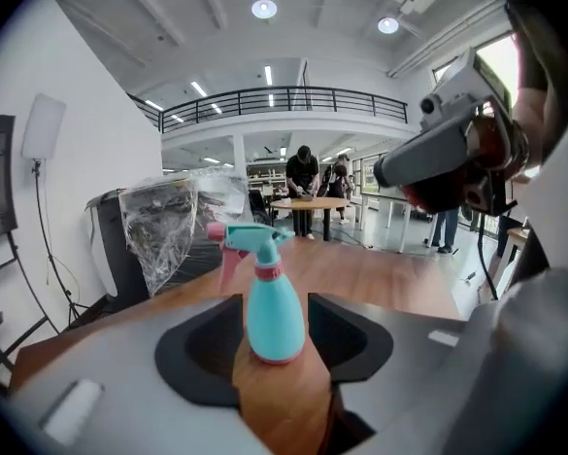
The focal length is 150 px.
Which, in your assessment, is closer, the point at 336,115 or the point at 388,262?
the point at 388,262

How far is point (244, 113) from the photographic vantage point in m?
3.168

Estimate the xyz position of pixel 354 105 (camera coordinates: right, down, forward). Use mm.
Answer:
(1967, -3275, 3062)

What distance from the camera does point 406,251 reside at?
1.772 meters

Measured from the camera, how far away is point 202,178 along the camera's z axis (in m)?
0.438

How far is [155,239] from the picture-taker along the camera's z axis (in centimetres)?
42.9

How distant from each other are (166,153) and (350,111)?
5.421 meters

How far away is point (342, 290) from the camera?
1.004 feet

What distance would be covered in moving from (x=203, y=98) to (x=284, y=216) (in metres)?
3.965

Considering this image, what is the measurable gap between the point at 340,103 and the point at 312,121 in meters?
1.075

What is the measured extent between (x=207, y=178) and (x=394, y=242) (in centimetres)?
268.7

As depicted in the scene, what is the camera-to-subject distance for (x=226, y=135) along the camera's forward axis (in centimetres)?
310.6

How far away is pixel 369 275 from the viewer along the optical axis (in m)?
0.346

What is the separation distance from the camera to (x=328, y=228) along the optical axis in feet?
5.861

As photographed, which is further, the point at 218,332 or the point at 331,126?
the point at 331,126

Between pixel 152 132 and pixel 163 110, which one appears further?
pixel 163 110

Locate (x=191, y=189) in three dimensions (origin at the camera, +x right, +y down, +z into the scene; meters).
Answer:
(-0.288, -0.119, 0.401)
